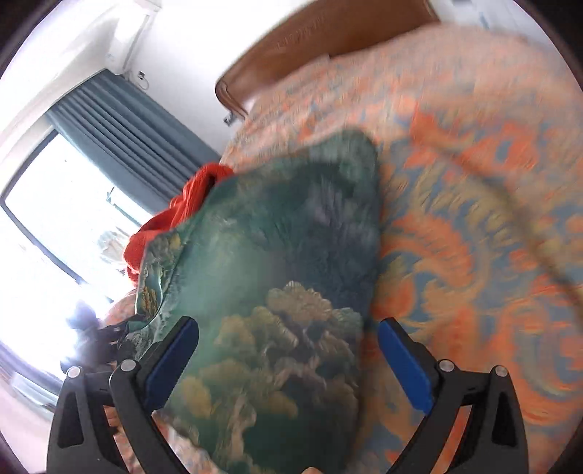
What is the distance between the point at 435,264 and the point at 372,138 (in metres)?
0.218

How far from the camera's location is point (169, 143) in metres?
1.776

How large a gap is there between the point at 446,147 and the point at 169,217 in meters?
0.785

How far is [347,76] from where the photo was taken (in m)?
0.667

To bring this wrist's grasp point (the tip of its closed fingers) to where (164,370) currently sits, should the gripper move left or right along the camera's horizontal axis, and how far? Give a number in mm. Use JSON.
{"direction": "left", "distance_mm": 51}

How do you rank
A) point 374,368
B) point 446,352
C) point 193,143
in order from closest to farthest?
1. point 446,352
2. point 374,368
3. point 193,143

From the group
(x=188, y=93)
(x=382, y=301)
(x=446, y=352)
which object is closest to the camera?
(x=446, y=352)

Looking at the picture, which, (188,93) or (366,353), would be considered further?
(188,93)

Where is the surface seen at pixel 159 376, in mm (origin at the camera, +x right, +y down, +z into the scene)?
(-49, 48, 65)

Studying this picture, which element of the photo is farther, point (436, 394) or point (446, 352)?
point (446, 352)

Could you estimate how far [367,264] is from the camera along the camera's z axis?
157mm

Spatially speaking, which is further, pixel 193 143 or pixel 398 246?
pixel 193 143

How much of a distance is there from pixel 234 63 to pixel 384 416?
190.9cm

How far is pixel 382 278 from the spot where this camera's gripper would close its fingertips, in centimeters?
8.0

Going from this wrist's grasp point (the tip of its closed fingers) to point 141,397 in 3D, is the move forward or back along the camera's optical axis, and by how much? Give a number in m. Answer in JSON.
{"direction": "back", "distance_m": 0.078}

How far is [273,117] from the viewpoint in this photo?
1009mm

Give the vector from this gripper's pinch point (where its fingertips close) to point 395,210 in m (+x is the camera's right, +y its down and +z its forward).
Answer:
(0.096, -0.072, 0.051)

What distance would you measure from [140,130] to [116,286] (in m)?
1.493

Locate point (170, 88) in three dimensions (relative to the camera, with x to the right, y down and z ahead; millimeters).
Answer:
(-1111, -1542, 1493)

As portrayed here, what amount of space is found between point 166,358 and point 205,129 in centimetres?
233.2

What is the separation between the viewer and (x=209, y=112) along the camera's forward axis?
1703 millimetres

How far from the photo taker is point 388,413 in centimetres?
10.1

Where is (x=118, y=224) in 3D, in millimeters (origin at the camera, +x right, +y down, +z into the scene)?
(-1800, -279, 1875)

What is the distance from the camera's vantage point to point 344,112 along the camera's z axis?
469mm

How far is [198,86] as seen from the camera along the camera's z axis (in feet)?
4.811

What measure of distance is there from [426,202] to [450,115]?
14.4 centimetres

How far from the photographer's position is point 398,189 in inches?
7.54
